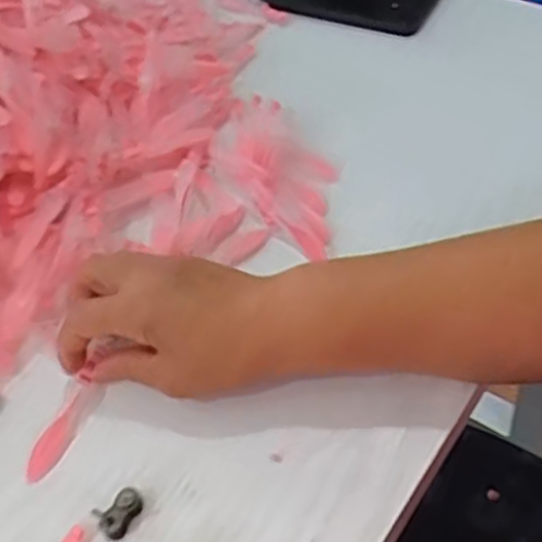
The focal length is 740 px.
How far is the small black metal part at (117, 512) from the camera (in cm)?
36.1
